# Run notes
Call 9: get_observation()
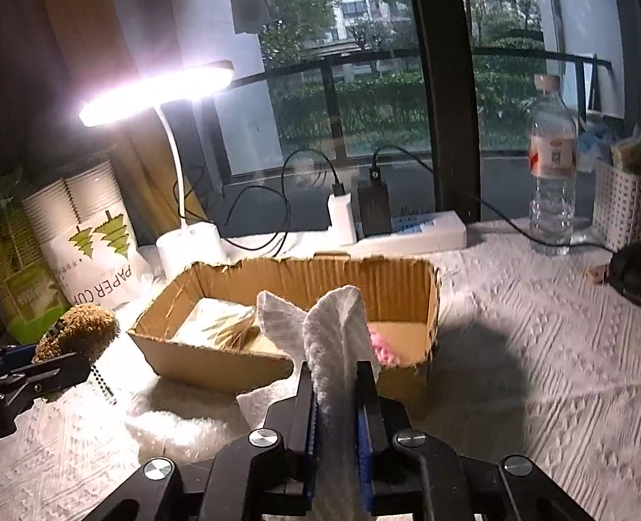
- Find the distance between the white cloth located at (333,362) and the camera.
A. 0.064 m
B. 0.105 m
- B.
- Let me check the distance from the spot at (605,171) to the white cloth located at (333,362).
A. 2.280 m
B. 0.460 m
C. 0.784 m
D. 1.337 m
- B.
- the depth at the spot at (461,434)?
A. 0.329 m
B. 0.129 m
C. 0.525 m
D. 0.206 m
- D.
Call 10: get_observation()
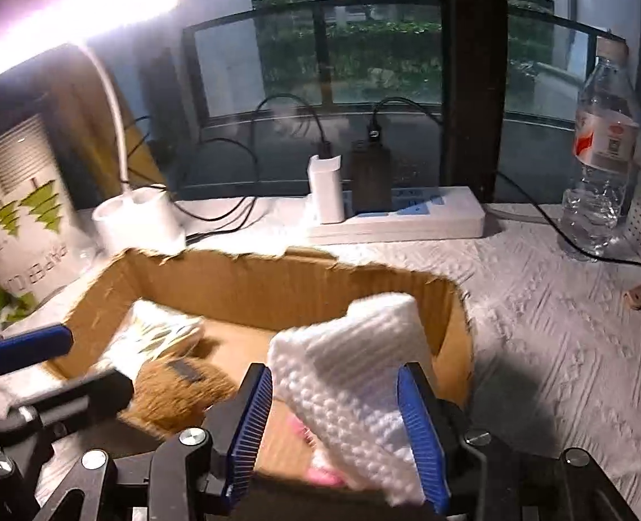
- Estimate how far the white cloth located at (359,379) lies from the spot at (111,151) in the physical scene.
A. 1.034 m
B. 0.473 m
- B.
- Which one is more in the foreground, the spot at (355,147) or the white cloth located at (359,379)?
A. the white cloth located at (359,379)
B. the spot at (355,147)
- A.
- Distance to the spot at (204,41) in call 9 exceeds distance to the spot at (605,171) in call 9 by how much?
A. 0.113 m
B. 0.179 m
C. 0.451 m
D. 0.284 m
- B.
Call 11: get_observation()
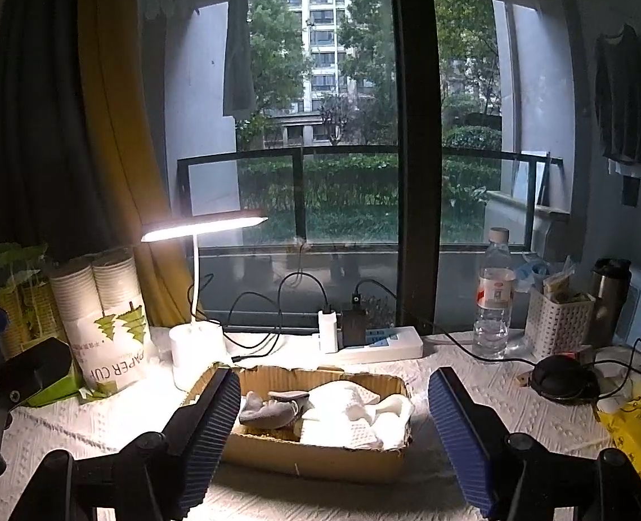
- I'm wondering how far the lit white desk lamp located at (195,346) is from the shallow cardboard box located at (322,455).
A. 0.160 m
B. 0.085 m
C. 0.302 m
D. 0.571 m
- C.
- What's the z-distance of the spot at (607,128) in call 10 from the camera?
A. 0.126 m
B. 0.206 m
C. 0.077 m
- B.
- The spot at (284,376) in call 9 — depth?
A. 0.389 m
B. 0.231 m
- B.
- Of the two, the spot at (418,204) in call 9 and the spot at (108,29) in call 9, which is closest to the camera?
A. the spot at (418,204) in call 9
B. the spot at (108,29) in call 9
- B.
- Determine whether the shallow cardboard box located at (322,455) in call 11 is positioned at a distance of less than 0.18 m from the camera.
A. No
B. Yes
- A.
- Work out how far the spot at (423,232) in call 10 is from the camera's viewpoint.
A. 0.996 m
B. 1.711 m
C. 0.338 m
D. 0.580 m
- C.
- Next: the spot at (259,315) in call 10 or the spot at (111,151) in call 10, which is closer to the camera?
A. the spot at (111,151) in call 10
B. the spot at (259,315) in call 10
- B.
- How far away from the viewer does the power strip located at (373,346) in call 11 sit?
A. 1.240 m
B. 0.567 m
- B.
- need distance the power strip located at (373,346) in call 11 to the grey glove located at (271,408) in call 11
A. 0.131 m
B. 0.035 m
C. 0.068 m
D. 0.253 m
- D.
